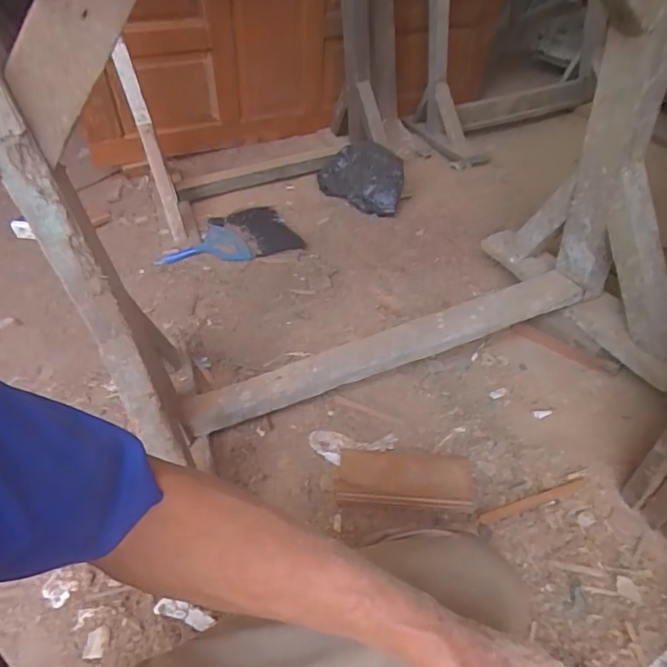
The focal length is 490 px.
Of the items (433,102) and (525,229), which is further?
(433,102)

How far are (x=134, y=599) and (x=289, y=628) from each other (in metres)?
0.390

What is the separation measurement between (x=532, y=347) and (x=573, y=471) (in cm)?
30.6

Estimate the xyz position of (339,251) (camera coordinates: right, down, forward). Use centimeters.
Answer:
(1.6, -23.0, 137.2)

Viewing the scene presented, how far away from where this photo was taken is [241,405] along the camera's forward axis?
82.8 cm

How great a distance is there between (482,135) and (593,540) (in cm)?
178.4

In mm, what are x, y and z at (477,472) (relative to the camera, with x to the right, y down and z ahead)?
(238, 230, 810)

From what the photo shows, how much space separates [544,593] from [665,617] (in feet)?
0.501

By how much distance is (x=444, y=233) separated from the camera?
56.66 inches

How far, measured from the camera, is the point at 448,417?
0.896m

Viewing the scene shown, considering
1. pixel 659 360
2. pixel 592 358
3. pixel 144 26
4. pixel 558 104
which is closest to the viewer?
pixel 659 360

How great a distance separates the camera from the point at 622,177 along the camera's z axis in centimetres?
84.7

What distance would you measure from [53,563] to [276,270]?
100.7 centimetres

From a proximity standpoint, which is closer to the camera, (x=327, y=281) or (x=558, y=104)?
(x=327, y=281)

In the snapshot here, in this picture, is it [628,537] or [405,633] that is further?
[628,537]

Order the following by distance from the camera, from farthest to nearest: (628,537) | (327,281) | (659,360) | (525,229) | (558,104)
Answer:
(558,104) > (327,281) > (525,229) > (659,360) > (628,537)

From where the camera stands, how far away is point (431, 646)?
328 millimetres

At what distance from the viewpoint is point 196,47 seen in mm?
1603

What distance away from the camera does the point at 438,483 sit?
2.463ft

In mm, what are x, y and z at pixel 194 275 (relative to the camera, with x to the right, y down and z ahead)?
(-363, -151, 1283)

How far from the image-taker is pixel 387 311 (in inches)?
44.77

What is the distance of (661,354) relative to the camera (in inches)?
33.23

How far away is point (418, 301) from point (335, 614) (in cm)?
93.0
